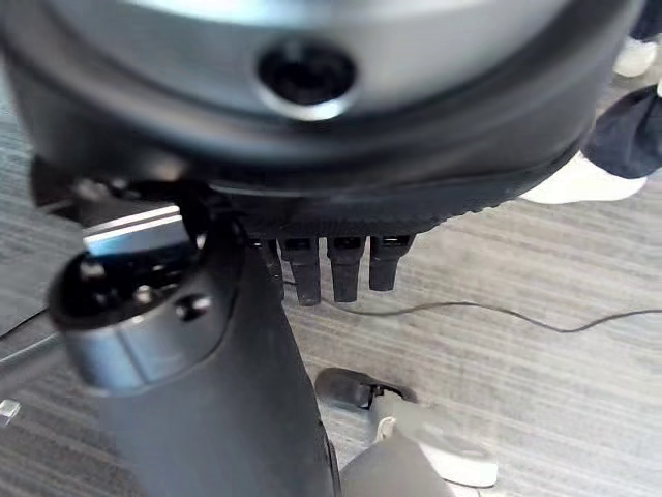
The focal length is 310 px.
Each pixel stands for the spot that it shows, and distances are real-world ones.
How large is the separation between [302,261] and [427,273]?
1.774ft

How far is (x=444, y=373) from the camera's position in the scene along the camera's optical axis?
60.6cm

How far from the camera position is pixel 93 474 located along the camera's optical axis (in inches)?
25.11

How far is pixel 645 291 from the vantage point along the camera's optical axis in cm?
59.4

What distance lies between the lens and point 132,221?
0.175ft

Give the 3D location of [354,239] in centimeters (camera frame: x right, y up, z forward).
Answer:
(1.0, 0.9, 13.1)

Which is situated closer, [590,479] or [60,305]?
[60,305]

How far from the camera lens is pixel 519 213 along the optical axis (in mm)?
638

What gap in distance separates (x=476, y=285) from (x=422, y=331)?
0.143 m

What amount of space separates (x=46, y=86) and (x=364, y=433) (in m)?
0.677

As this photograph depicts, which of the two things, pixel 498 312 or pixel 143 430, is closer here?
pixel 143 430

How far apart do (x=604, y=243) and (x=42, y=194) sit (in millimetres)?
814

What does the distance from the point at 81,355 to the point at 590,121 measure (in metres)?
0.101

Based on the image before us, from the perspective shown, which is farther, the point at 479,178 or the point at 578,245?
the point at 578,245

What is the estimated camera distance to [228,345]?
0.057m

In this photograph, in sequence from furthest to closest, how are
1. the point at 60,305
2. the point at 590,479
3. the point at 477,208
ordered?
the point at 590,479, the point at 477,208, the point at 60,305

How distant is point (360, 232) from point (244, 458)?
2.45 inches

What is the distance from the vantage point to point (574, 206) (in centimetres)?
63.0

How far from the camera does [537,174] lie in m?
0.066

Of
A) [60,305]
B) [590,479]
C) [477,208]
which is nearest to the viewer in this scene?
[60,305]

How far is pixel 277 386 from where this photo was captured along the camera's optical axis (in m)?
0.070

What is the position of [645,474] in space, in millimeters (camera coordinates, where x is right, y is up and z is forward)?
(575, -390, 550)

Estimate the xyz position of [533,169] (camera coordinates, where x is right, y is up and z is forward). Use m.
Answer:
(0.041, 0.019, 0.064)
